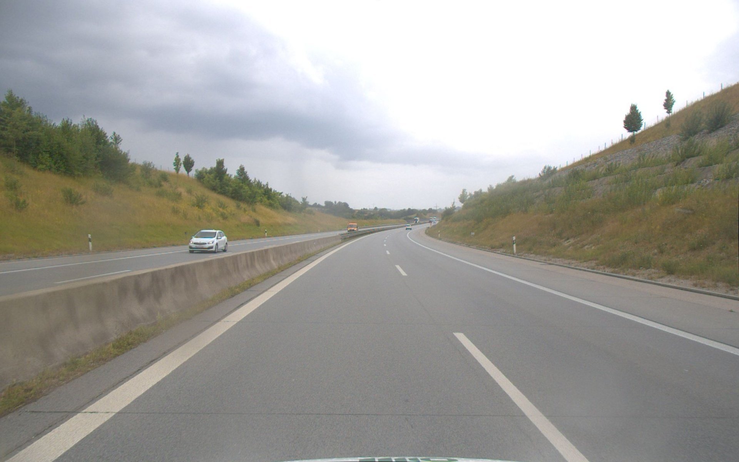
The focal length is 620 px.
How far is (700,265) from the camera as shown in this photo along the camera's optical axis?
1976 cm

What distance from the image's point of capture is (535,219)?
5309 cm

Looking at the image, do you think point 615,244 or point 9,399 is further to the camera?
point 615,244

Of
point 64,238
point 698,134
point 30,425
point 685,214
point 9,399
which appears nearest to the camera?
point 30,425

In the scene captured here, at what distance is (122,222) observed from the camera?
174ft

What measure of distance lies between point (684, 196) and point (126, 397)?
31.2 meters

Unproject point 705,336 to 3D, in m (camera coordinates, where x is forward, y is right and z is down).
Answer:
(9.38, 4.98, 1.57)

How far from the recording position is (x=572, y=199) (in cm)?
4870

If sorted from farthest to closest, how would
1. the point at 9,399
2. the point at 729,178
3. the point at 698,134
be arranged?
the point at 698,134 → the point at 729,178 → the point at 9,399

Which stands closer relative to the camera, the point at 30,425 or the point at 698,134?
the point at 30,425

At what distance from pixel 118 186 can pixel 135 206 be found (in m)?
11.9

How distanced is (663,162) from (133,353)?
45604mm

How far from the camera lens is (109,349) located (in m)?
7.41

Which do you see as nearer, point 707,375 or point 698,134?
point 707,375

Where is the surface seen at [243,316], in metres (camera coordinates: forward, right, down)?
(10.79, -2.29, 1.48)

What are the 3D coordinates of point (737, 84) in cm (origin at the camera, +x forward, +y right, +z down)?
(7535, 4386, -1654)

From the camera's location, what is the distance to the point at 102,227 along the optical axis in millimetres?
48655

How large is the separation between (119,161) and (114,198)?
14818mm

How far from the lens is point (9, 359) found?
572cm

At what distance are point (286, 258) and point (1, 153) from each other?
44.0 metres

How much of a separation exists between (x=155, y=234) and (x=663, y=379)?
54953mm

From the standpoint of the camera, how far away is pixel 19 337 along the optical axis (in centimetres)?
604

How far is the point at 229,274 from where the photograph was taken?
15.5 metres
